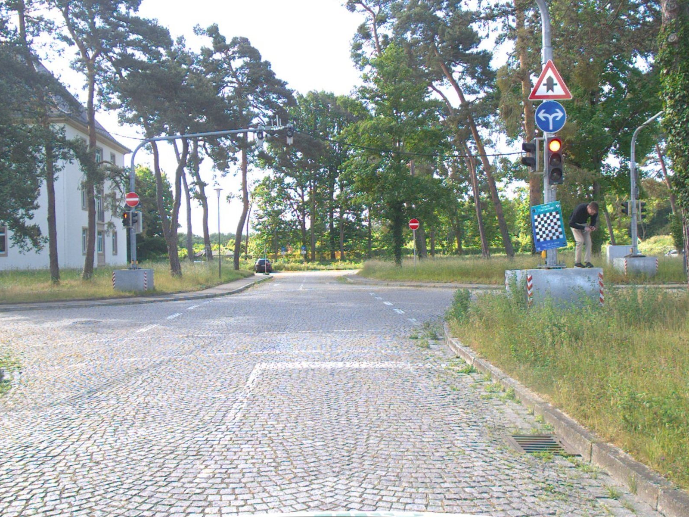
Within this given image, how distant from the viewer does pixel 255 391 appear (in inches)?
311

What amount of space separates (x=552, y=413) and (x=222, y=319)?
11.7 m

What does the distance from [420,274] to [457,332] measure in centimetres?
2655

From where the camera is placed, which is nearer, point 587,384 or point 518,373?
point 587,384

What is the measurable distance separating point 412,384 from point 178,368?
349 centimetres

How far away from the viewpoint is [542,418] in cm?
679

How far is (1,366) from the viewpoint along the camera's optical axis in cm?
1131

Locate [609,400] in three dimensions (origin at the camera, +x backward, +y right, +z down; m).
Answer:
(-6.33, 2.39, 1.22)

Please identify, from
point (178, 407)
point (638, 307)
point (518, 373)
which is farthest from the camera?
point (638, 307)

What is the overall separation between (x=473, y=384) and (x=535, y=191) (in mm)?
30220

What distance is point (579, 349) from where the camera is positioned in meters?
8.33

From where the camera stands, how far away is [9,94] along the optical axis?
2578cm

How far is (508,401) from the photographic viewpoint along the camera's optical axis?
25.2 ft

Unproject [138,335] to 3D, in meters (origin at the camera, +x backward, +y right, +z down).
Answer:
(-14.51, -4.33, 1.53)

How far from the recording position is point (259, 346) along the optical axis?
12.0 m

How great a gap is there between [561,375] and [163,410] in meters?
4.36

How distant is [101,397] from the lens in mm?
7900

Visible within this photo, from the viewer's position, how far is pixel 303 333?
13.9 m

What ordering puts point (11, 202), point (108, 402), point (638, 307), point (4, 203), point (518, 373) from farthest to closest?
point (11, 202) → point (4, 203) → point (638, 307) → point (518, 373) → point (108, 402)

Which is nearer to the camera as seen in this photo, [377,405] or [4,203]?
[377,405]

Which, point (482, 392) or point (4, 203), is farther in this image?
point (4, 203)

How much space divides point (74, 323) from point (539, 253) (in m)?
26.4

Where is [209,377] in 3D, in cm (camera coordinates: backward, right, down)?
(-884, -171, 145)
